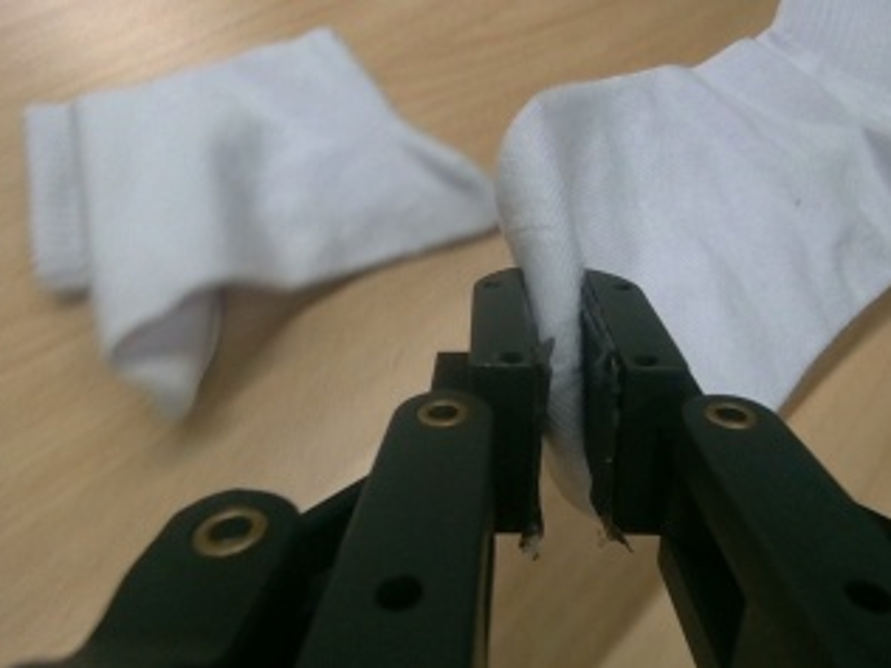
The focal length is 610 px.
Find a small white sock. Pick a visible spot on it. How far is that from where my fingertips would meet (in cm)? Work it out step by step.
Where the fingertips would meet: pixel (565, 349), depth ≈ 11.2 cm
Small white sock: pixel (243, 173), depth ≈ 17.4 cm
Ahead = object depth - fingertip depth = 17.4 - 11.2 = 6.2 cm
Right of the fingertips ≈ -8.6 cm
Down from the fingertips ≈ -4.9 cm
Straight-line distance = sqrt(ahead^2 + right^2 + down^2) = sqrt(6.2^2 + (-8.6)^2 + (-4.9)^2) = 11.7 cm
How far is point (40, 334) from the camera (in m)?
0.162
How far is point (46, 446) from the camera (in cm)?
14.9
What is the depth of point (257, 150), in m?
0.180
